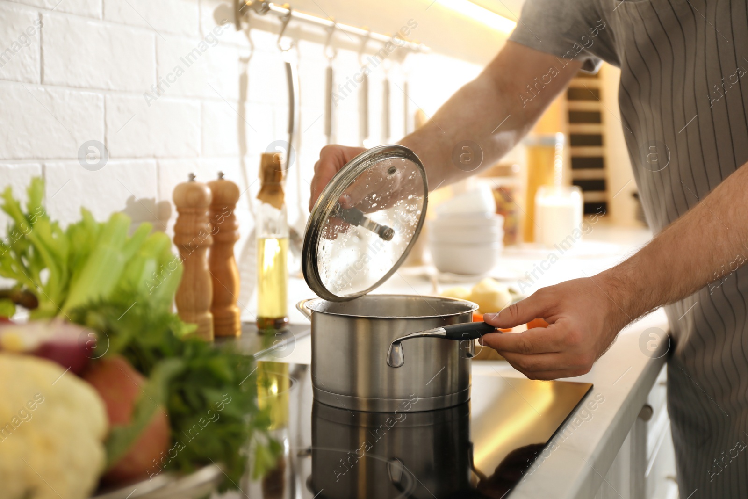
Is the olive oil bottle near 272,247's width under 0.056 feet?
No

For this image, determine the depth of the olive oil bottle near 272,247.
4.6 feet

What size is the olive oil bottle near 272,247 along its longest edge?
0.8 feet

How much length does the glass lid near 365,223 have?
0.6 feet

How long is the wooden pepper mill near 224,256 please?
0.7 feet

